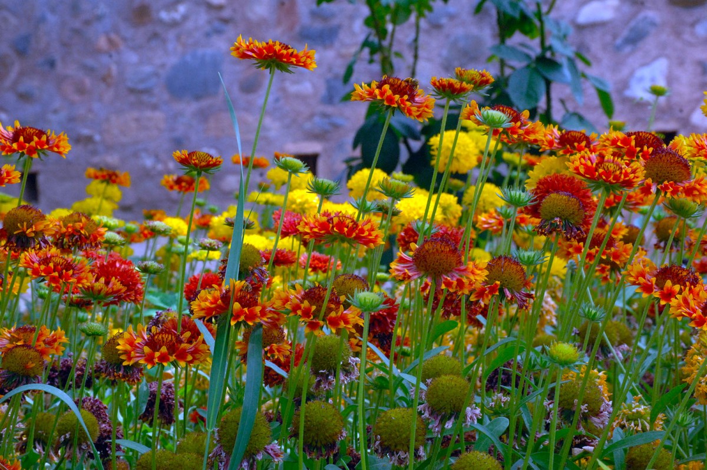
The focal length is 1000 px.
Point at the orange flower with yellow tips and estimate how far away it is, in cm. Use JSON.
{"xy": [339, 230], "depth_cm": 71.8}
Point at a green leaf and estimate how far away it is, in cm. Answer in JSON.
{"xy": [633, 441], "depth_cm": 74.6}
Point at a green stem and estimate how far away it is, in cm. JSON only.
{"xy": [258, 132], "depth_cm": 73.2}
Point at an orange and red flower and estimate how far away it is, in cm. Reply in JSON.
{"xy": [438, 266], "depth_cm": 68.3}
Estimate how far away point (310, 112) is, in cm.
267.1
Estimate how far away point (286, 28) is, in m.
2.65
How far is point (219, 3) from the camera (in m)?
2.64
